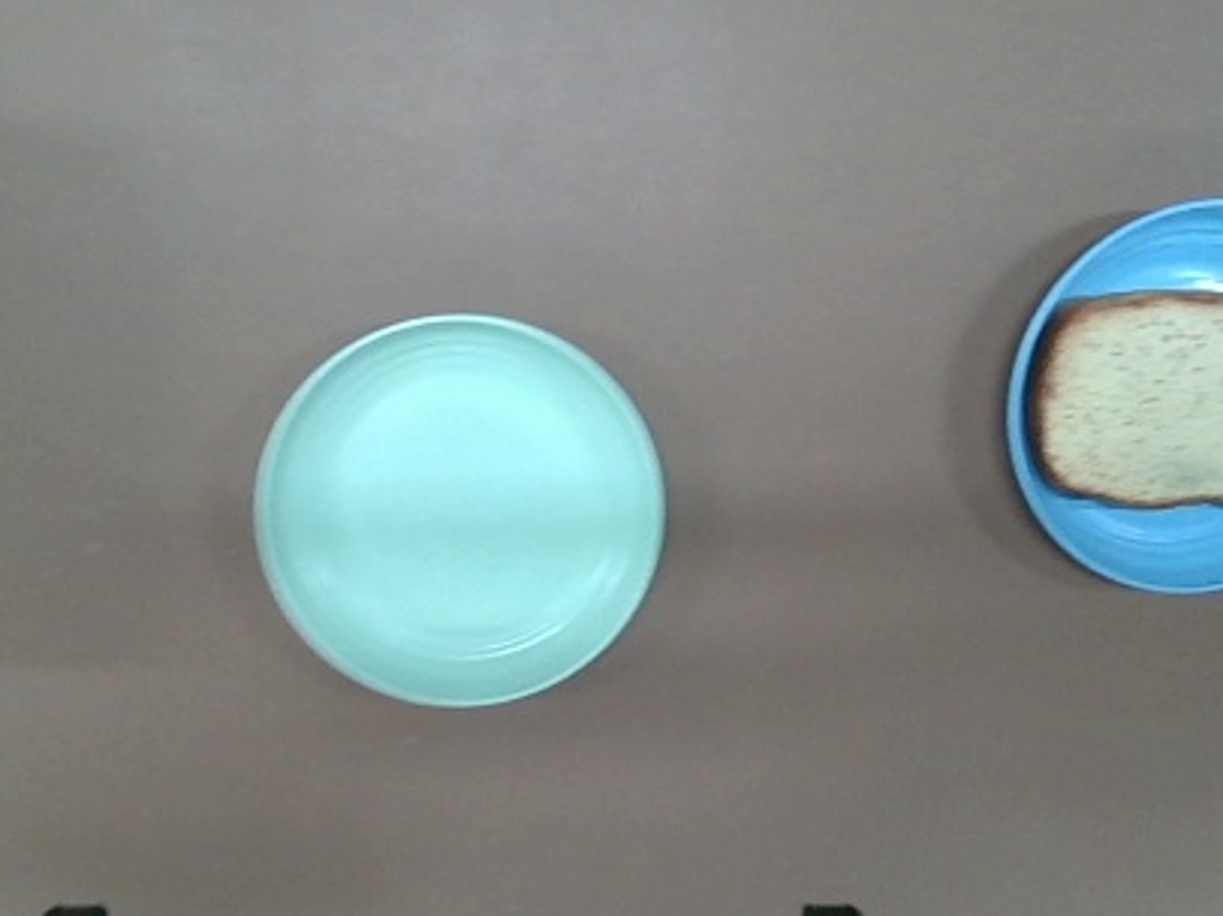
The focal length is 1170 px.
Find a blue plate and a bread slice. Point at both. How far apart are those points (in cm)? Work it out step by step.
Blue plate: at (1209, 242), depth: about 58.0 cm
Bread slice: at (1170, 393), depth: about 57.2 cm
Difference across the image: about 8.0 cm
Depth difference = 58.0 - 57.2 = 0.8 cm
Straight-line distance = sqrt(difference across the image^2 + depth difference^2) = sqrt(8.0^2 + 0.8^2) = 8.0 cm
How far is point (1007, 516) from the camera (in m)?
0.61
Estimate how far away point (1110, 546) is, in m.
0.60
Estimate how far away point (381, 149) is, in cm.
56.7
